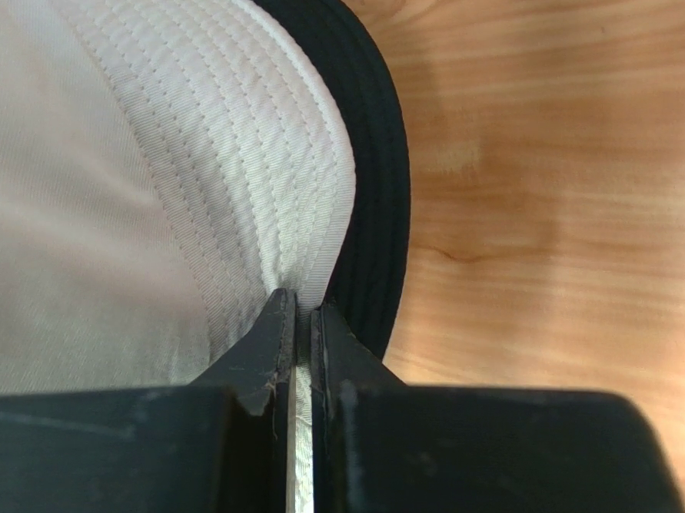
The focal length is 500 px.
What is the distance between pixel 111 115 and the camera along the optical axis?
15.0 cm

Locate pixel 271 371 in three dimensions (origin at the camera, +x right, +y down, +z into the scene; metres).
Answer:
(-0.013, 0.020, 0.088)

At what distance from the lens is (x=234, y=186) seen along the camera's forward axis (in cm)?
14.7

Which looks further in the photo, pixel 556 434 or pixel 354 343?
pixel 354 343

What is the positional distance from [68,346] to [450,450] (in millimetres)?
135

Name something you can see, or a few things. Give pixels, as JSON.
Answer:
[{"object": "black brim", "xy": [383, 169]}]

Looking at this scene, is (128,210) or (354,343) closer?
(354,343)

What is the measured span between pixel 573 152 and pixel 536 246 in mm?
40

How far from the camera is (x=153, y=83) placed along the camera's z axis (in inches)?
5.84

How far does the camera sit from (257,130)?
0.14 m

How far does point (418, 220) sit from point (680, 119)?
0.10m

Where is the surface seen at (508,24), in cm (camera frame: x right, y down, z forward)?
(6.5, -9.2, 19.8)

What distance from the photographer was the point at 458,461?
0.105ft

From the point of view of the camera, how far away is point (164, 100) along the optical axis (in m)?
0.15

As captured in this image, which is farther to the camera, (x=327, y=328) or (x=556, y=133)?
(x=556, y=133)

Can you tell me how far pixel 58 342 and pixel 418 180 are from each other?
16.1 cm

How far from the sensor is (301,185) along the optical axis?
143 millimetres

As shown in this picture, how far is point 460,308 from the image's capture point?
9.21 inches
